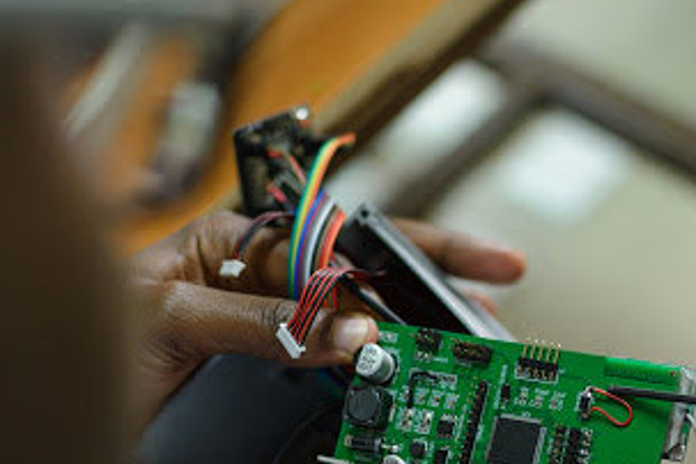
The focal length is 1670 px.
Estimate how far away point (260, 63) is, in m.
0.539
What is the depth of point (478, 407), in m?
0.438
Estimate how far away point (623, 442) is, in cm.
42.6
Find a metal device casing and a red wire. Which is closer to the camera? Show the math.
Metal device casing: at (249, 437), depth ≈ 48.3 cm
Red wire: at (318, 297), depth ≈ 43.5 cm
Depths: 43.5 < 48.3
Closer to the camera: red wire
